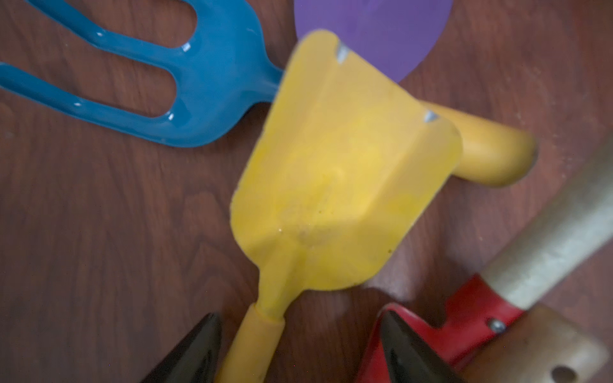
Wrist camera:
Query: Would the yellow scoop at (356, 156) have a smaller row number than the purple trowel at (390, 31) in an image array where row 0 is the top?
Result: No.
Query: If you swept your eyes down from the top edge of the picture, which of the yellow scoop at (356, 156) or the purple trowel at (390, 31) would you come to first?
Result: The purple trowel.
